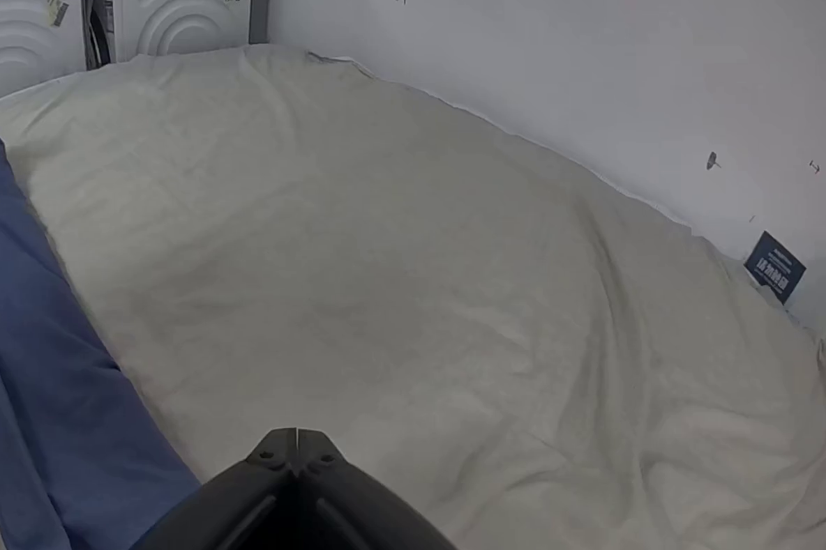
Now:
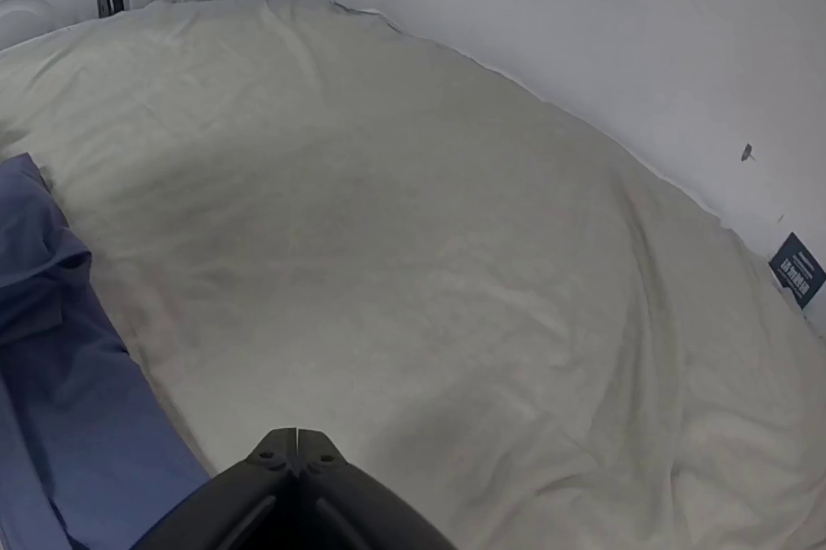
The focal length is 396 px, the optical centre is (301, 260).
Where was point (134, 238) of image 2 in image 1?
[125, 273]
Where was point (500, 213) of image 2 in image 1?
[463, 240]
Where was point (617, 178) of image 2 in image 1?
[581, 199]
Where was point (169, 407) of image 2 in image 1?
[158, 419]
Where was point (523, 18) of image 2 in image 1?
[487, 56]
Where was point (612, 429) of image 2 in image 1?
[580, 427]
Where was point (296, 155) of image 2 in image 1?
[272, 196]
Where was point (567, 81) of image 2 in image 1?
[532, 113]
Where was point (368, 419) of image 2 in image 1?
[340, 426]
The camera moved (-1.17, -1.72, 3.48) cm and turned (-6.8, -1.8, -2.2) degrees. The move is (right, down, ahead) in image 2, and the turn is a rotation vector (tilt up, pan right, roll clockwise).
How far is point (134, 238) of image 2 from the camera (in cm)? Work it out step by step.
Same point in image 1: (125, 273)
Lens distortion: too large to triangulate
Depth ≈ 33.7 cm
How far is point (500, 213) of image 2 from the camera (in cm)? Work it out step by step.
Same point in image 1: (463, 240)
Lens distortion: too large to triangulate
Depth ≈ 41.0 cm
